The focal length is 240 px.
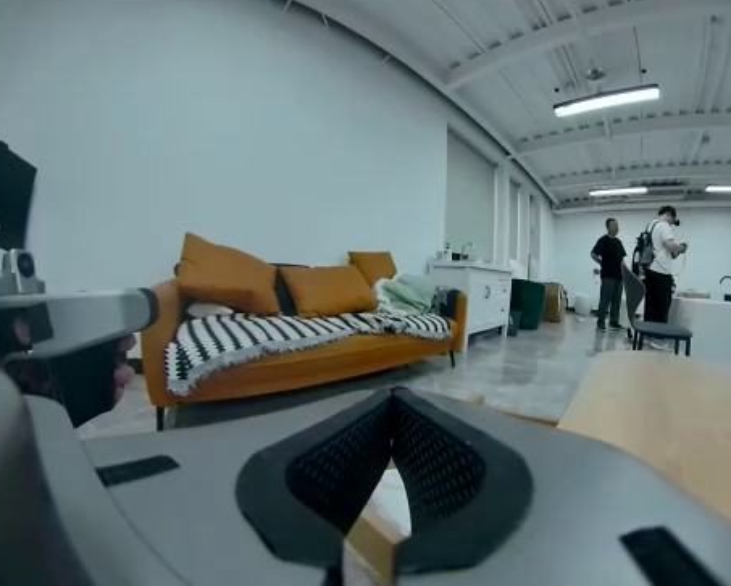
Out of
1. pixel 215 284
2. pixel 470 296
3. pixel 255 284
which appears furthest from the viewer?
pixel 470 296

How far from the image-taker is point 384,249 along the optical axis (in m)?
1.99

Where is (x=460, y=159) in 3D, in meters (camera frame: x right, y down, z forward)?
(1.234, -1.764, 2.761)

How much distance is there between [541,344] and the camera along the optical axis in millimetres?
2195

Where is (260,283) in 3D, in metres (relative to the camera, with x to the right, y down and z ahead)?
(-0.522, -0.042, 1.183)

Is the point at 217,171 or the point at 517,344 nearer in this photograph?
the point at 217,171

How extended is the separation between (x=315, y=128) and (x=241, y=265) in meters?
1.13

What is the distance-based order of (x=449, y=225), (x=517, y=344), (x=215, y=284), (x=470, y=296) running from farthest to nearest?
(x=449, y=225)
(x=517, y=344)
(x=470, y=296)
(x=215, y=284)

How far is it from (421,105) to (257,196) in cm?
196.3

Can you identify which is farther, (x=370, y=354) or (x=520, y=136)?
(x=520, y=136)

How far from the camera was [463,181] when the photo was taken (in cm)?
282.5

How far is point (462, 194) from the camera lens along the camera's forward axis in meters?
2.82

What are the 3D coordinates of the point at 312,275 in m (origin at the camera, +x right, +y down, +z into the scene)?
(-0.317, -0.102, 1.440)

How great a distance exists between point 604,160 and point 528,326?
132.14 inches

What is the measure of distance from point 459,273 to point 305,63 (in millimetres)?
2133

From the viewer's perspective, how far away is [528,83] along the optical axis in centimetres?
176.5

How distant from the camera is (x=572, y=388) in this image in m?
1.20

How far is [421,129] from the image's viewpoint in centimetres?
210.1

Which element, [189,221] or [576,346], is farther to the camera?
[576,346]

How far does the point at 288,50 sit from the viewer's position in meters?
1.29

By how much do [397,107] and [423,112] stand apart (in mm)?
387

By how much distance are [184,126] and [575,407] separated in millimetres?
1968

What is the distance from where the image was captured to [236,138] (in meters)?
1.26
